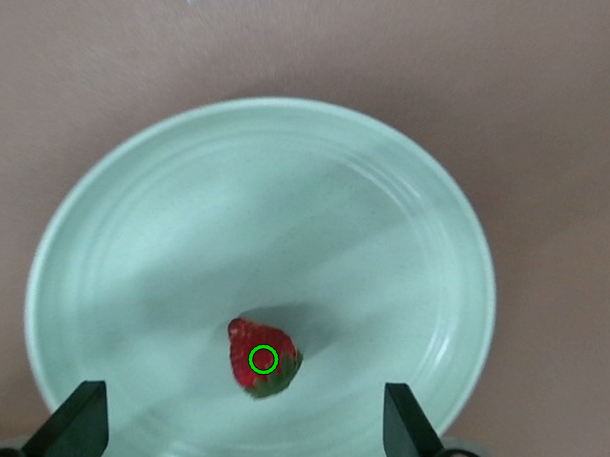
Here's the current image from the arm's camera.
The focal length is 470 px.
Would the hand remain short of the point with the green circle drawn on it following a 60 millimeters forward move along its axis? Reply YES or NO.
NO

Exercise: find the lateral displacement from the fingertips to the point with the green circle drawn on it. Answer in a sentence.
Measured left/right from the fingertips, the point with the green circle drawn on it sits 5 millimeters to the right.

